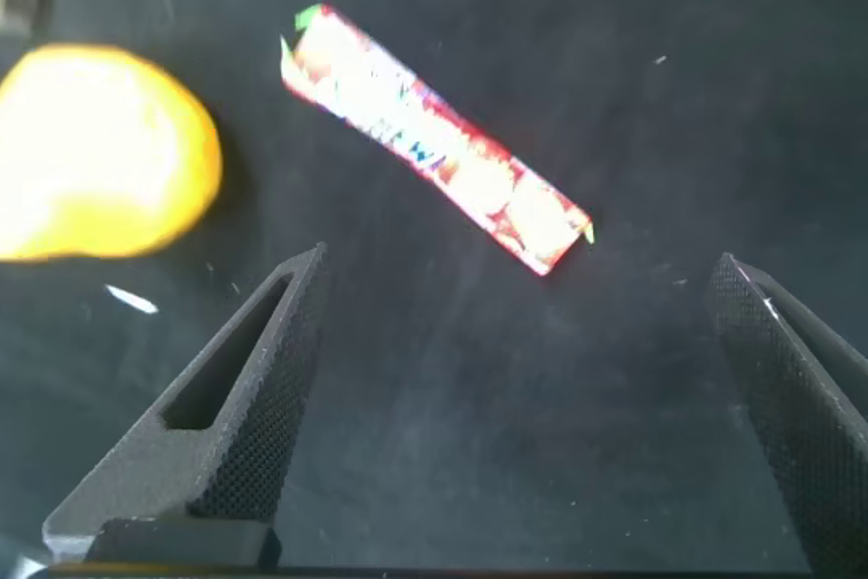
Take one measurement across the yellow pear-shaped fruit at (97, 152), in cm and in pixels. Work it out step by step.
True span ≈ 7.2 cm
Edge pixels: (97, 45), (97, 256)
Span in the image = 256 − 45 = 211 px
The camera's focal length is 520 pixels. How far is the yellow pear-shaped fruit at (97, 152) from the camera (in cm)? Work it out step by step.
Distance from the camera = focal length × true span / span in the image = 520 × 7.2 / 211 = 17.7 cm
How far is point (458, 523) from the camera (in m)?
0.28
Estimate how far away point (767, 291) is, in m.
0.11
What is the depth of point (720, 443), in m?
0.25
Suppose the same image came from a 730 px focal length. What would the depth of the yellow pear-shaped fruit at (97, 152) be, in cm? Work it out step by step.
Distance from the camera = focal length × true span / span in the image = 730 × 7.2 / 211 = 24.9 cm
